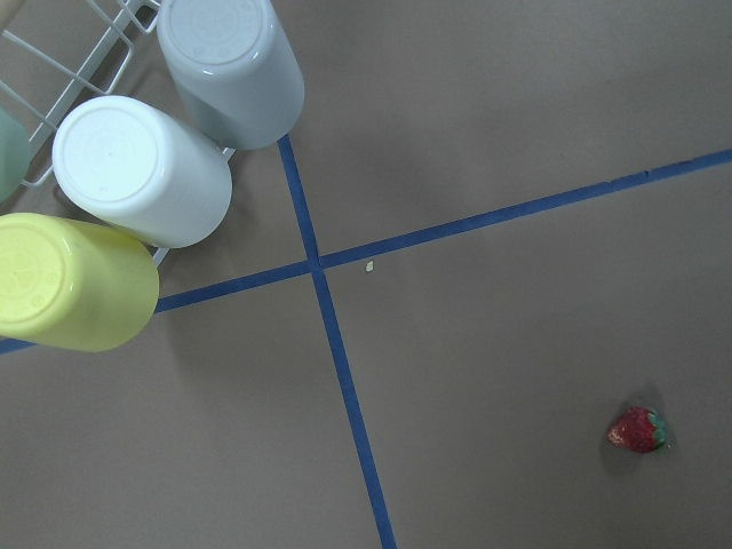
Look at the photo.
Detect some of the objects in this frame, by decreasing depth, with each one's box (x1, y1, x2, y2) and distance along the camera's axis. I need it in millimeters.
white wire rack: [0, 0, 160, 189], 401 mm
red strawberry: [607, 406, 666, 453], 365 mm
green cup: [0, 108, 31, 201], 324 mm
white cup: [158, 0, 304, 150], 258 mm
white cup: [53, 96, 232, 248], 247 mm
yellow cup: [0, 213, 159, 351], 244 mm

